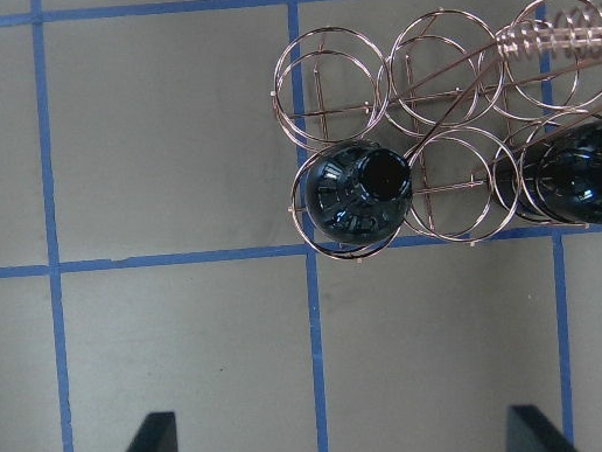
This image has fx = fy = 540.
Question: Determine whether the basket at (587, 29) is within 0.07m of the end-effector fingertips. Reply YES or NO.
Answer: NO

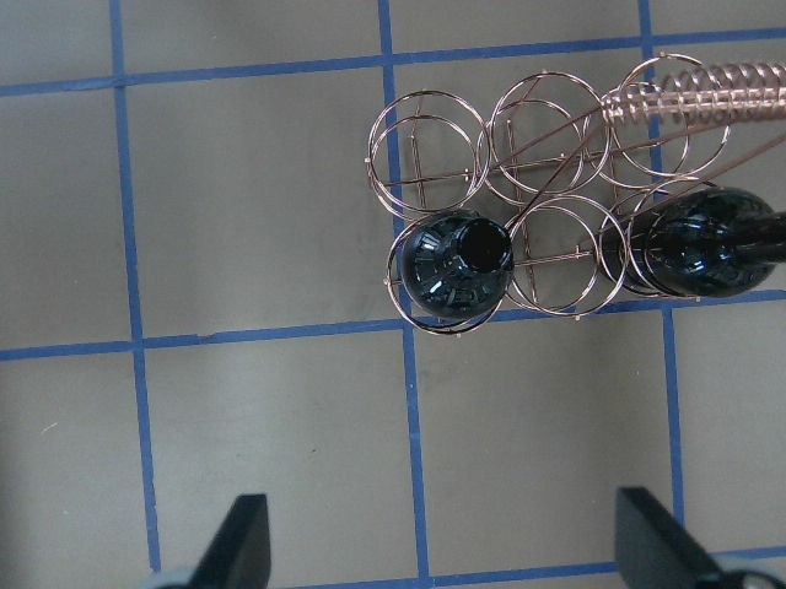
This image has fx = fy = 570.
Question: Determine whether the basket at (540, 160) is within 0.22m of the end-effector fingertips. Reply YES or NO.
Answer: NO

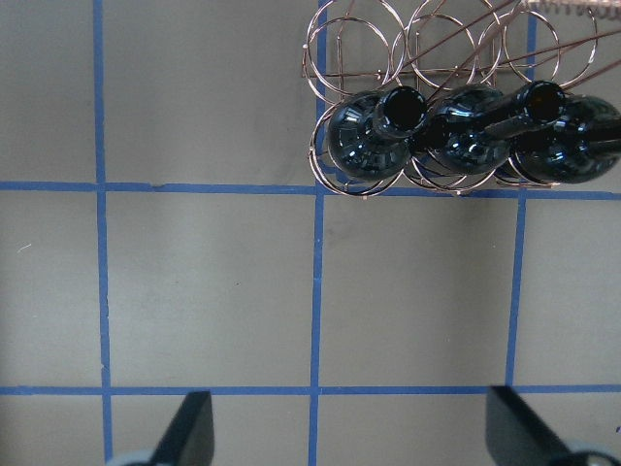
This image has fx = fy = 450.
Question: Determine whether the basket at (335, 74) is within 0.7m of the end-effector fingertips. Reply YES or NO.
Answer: YES

